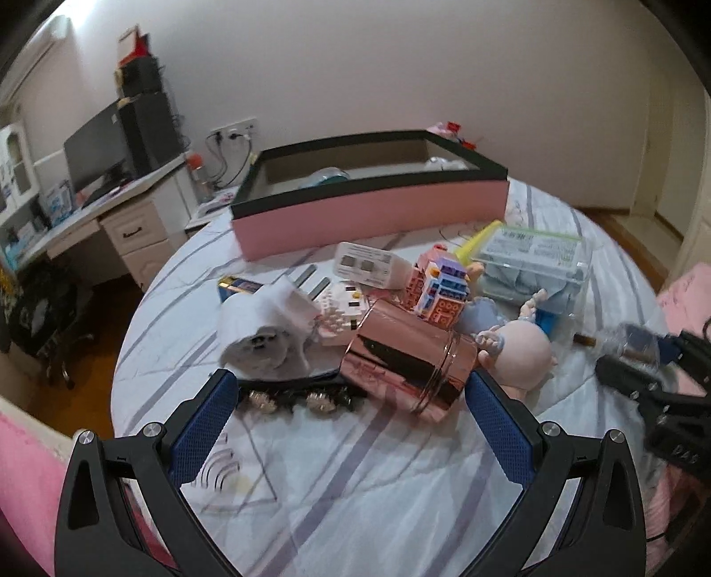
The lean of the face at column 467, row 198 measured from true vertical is 3°.
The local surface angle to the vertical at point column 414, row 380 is 41°.
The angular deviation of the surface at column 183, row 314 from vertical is 90°.
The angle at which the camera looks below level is 41°.
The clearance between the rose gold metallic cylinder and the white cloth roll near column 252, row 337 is 34 mm.
